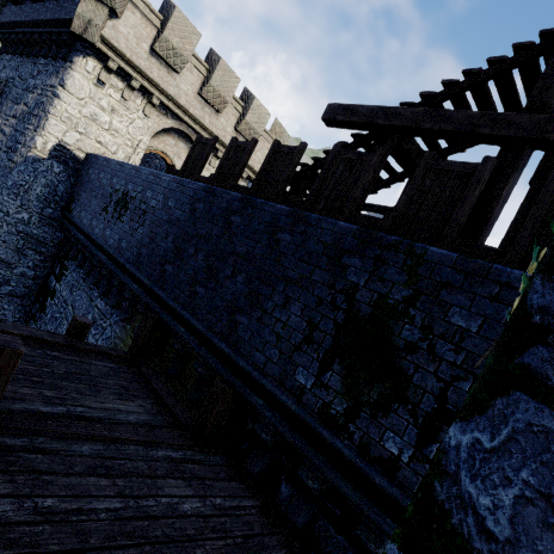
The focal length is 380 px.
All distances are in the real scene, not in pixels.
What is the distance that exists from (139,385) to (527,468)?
6782mm

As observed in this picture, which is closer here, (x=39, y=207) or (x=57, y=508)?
(x=57, y=508)

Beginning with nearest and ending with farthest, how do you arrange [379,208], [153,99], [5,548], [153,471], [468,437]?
[468,437] → [5,548] → [153,471] → [379,208] → [153,99]

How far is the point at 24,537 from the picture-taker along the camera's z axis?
3023 millimetres

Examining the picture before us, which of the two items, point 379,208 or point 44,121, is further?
point 44,121

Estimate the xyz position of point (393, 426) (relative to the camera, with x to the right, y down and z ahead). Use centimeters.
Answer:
(125, 160, 386)

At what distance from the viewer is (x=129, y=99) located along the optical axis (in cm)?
1680

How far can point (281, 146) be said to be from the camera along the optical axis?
29.3 feet

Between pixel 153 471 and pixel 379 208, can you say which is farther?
pixel 379 208

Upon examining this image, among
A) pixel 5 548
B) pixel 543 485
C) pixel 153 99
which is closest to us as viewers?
pixel 543 485

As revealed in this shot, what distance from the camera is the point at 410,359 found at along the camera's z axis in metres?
4.01

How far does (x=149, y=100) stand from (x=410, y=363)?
673 inches

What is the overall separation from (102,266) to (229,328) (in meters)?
7.41

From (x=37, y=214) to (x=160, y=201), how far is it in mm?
8276

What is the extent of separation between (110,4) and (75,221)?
7730mm

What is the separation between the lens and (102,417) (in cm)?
541

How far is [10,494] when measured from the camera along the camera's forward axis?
3.40 metres

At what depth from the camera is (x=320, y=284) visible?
531 cm

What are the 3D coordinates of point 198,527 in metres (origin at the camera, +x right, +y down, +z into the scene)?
(-0.84, 2.73, 3.98)

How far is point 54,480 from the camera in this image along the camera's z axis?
12.3 ft

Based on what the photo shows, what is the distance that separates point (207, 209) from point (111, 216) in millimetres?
5119

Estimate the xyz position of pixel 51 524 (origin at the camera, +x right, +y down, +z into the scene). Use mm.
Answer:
(-1937, 2152, 3249)

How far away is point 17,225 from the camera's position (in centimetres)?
1515
